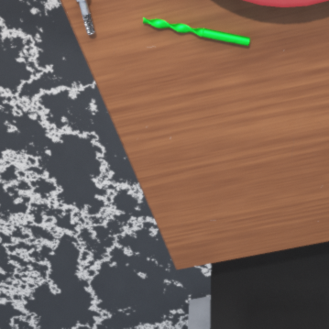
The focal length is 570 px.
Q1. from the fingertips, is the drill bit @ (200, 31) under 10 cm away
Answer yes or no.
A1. no

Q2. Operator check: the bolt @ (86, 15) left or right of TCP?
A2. Hmm, left.

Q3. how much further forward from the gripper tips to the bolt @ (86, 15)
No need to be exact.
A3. Roughly 0.30 m ahead of the tips.

